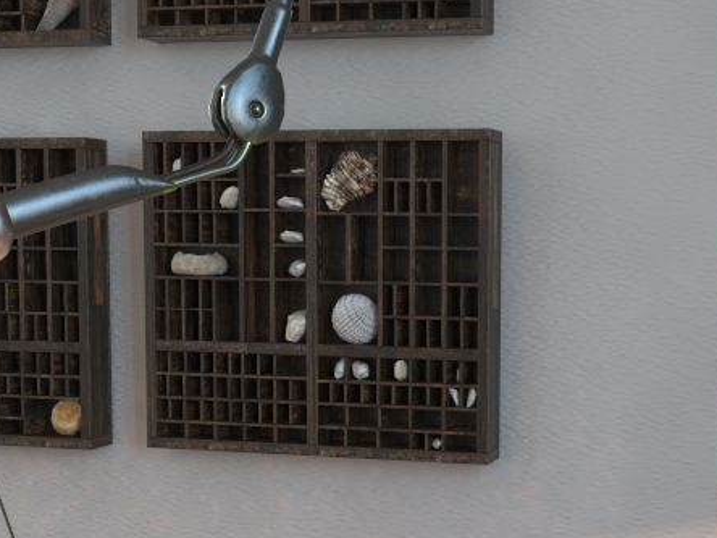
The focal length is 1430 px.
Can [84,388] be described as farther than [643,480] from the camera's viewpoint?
Yes

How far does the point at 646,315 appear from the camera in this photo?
5.75ft

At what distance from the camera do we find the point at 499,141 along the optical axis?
5.87ft

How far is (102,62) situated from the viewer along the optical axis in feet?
6.63

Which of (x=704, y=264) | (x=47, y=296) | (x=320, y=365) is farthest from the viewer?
(x=47, y=296)

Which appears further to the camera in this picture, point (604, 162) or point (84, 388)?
point (84, 388)

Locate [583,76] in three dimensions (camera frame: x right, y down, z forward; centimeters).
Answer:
(28, -24, 179)

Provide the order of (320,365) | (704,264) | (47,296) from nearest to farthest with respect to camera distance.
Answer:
(704,264) < (320,365) < (47,296)

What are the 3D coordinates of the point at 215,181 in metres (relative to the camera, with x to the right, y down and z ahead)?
(-0.18, -0.11, 1.88)

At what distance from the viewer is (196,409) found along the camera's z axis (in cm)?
193

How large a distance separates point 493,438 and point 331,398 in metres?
0.21

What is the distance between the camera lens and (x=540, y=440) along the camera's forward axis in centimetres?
179

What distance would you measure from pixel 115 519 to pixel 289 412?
329 millimetres

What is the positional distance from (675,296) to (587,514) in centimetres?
30

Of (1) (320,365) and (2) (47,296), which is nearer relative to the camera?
(1) (320,365)

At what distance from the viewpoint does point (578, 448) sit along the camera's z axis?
69.9 inches

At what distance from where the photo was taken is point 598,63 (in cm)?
178

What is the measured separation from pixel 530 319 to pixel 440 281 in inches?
4.9

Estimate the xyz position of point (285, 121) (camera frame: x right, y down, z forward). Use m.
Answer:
(-0.09, -0.19, 1.93)

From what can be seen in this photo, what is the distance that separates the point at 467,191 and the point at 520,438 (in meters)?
0.32

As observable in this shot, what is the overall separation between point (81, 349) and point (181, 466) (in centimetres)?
20

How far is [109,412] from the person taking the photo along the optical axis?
199cm

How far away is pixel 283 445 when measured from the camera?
185 centimetres
